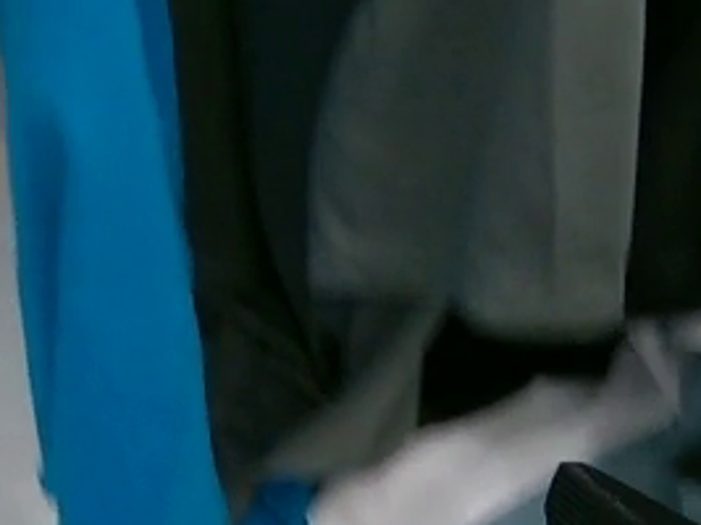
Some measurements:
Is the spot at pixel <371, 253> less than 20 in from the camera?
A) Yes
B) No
A
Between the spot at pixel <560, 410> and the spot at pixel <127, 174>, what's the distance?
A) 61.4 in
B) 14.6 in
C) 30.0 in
B
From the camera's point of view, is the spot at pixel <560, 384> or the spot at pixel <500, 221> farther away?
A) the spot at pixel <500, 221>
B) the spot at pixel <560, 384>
B
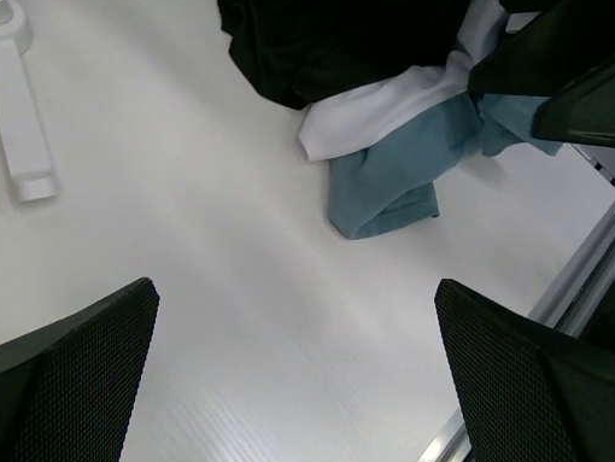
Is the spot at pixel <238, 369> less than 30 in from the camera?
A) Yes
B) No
A
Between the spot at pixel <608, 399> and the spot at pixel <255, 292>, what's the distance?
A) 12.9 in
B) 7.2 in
A
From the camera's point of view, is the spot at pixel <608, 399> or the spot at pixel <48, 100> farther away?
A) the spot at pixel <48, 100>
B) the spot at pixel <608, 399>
A
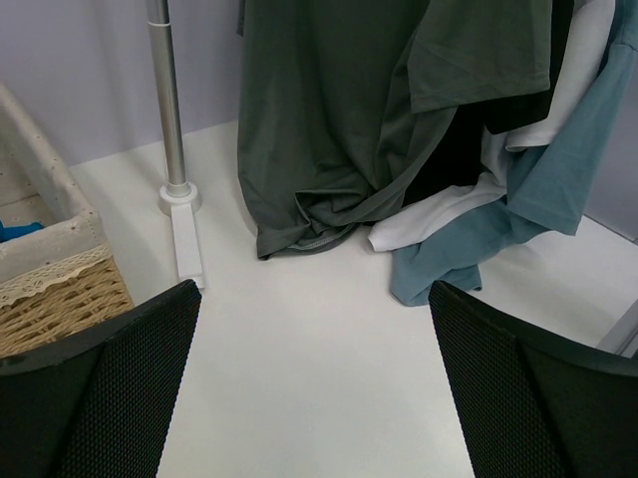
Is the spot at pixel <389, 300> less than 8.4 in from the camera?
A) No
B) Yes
A
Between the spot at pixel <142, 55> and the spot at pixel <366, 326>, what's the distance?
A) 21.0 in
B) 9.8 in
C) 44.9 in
A
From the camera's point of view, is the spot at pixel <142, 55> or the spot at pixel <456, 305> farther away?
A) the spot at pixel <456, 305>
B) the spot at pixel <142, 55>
B
